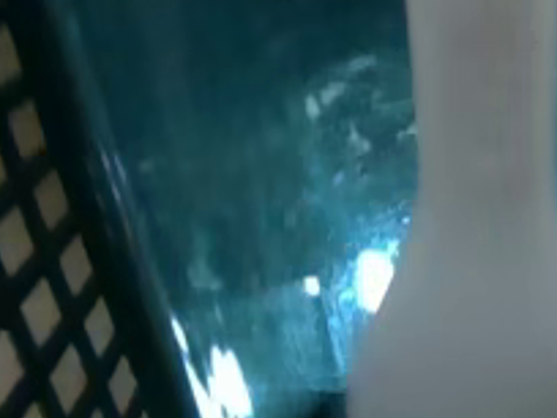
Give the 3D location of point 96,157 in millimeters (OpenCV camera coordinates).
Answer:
(-30, -9, 161)

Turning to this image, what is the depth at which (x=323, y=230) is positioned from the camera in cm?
16.8

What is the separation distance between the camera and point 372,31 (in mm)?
152

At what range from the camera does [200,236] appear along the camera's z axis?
0.170 meters

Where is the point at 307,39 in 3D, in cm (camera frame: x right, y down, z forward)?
(0.5, -2.9, 15.3)

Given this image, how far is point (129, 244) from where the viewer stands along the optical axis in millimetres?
170

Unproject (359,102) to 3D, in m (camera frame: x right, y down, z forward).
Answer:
(0.014, -0.019, 0.157)

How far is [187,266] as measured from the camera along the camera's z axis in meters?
0.173

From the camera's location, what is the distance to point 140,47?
0.507 feet

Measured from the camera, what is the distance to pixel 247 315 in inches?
6.97

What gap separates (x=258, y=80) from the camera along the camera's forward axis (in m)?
0.156

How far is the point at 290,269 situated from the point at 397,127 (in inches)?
1.31

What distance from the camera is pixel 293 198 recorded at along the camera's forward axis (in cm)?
16.5
